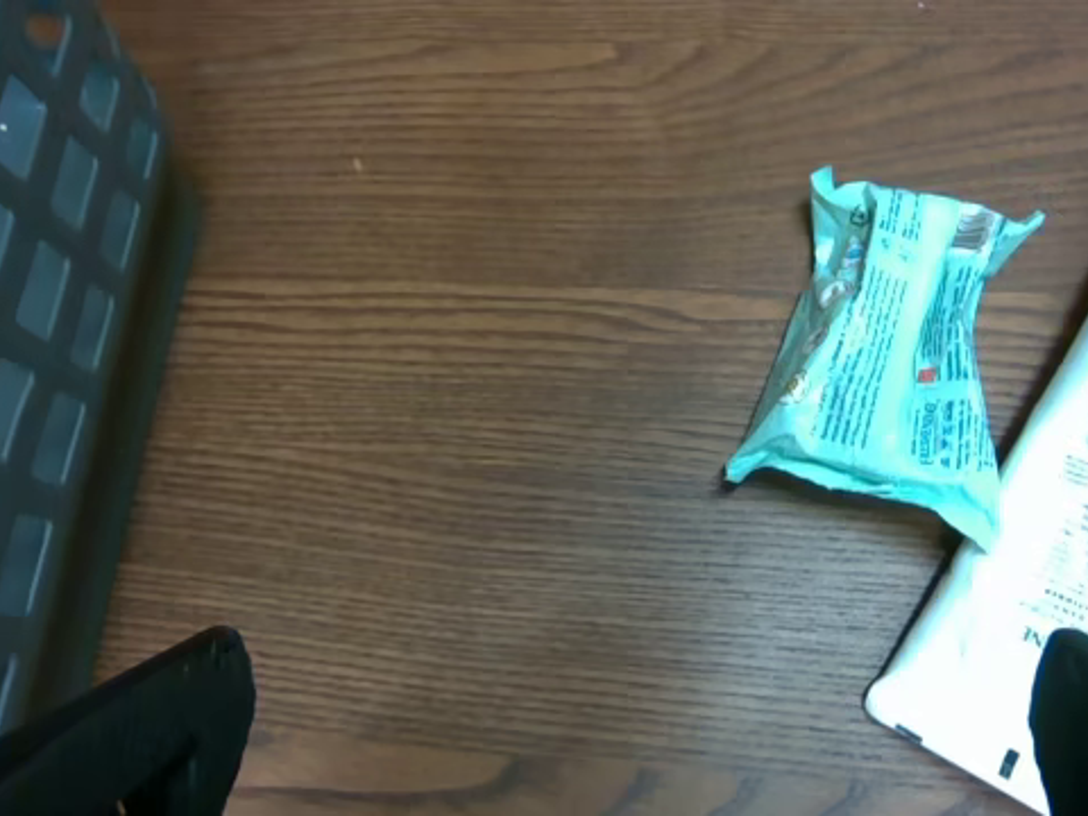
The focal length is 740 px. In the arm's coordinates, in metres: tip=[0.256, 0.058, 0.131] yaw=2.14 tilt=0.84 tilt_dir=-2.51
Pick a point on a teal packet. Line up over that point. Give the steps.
Teal packet: at (867, 427)
Spot straight below the gripper: (656, 691)
Error right in the picture ≈ 0.064 m
Error up in the picture ≈ 0.073 m
Picture right, in the arm's axes = (cos(yaw), sin(yaw)) = (cos(2.14), sin(2.14)) = (-0.539, 0.842)
Picture up, in the arm's axes = (-sin(yaw), cos(yaw)) = (-0.842, -0.539)
Move = error right * picture right + error up * picture up = 0.064 * (-0.539, 0.842) + 0.073 * (-0.842, -0.539) = (-0.096, 0.015) m
Target = tip + move = (0.256, 0.058) + (-0.096, 0.015) = (0.160, 0.073) m
Distance to move = sqrt((-0.096)^2 + 0.015^2) = 0.097 m
Lined up before the move (within 0.02 m)? 0.097 >= 0.02, so no
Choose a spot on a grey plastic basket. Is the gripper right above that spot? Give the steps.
Grey plastic basket: at (51, 211)
Spot straight below the gripper: (656, 691)
Error right in the picture ≈ -0.167 m
Error up in the picture ≈ 0.121 m
Picture right, in the arm's axes = (cos(yaw), sin(yaw)) = (cos(2.14), sin(2.14)) = (-0.539, 0.842)
Picture up, in the arm's axes = (-sin(yaw), cos(yaw)) = (-0.842, -0.539)
Move = error right * picture right + error up * picture up = -0.167 * (-0.539, 0.842) + 0.121 * (-0.842, -0.539) = (-0.012, -0.206) m
Target = tip + move = (0.256, 0.058) + (-0.012, -0.206) = (0.244, -0.148) m
Distance to move = sqrt((-0.012)^2 + (-0.206)^2) = 0.206 m
Lined up (within 0.02 m)? 0.206 >= 0.02, so no
